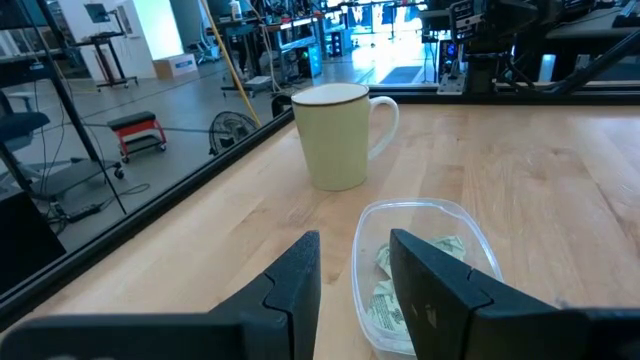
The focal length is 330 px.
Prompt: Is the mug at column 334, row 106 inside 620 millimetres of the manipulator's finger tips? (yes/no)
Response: yes

